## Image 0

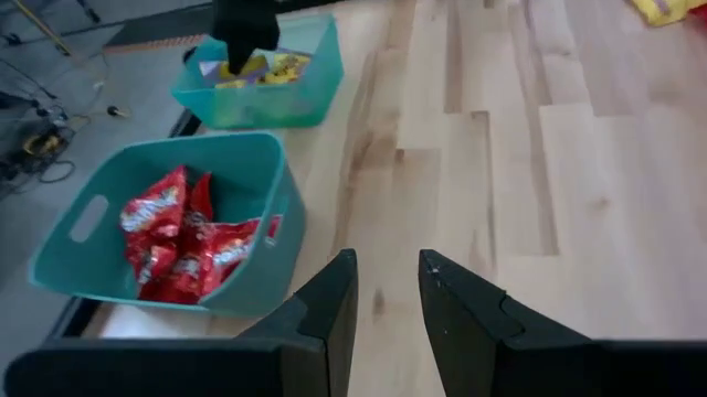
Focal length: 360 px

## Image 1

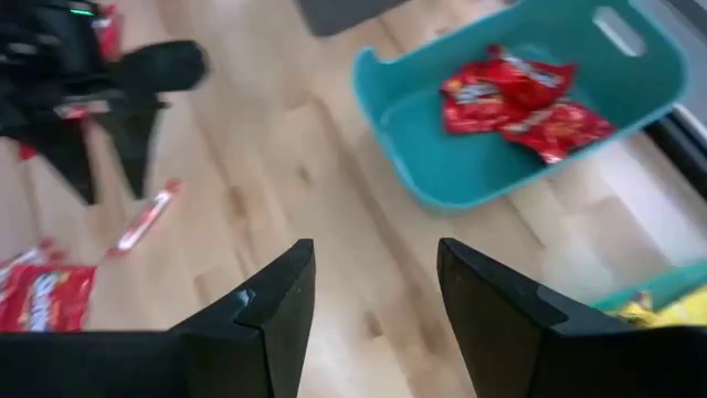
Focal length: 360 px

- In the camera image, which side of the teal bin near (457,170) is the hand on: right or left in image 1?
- left
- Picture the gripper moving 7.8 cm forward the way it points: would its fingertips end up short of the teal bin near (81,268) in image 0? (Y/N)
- Y
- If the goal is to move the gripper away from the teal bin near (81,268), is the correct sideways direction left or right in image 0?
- right
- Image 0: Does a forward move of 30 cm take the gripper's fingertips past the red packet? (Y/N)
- Y
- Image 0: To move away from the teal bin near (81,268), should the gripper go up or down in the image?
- up
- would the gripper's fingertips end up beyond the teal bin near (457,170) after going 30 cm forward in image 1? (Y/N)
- Y
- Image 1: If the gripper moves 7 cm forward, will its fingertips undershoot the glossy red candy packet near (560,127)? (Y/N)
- Y
